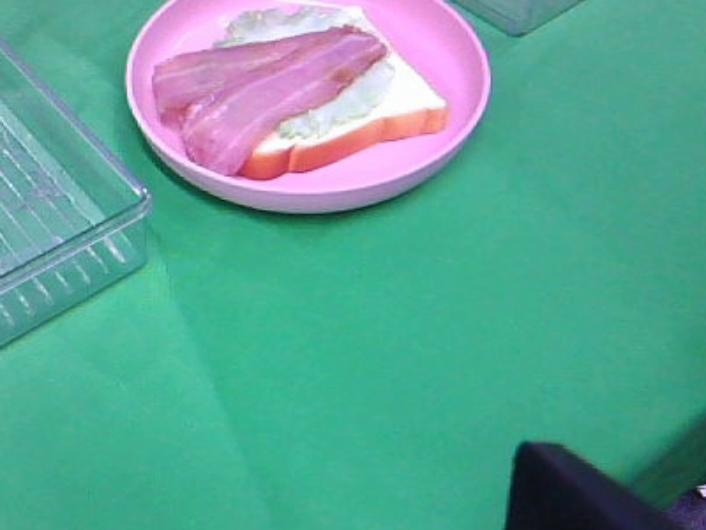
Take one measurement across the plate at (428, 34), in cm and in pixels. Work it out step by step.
True size ≈ 20.7 cm
Edges: (127, 86), (489, 86)
Size in pixels = 489 − 127 = 362 px
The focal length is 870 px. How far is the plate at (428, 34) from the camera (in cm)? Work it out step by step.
Depth = focal length × true size / size in pixels = 870 × 20.7 / 362 = 49.7 cm
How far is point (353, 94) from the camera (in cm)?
49.9
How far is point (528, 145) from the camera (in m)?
0.509
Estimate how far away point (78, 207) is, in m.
0.488
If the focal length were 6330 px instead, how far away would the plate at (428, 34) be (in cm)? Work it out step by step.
Depth = focal length × true size / size in pixels = 6330 × 20.7 / 362 = 362.0 cm
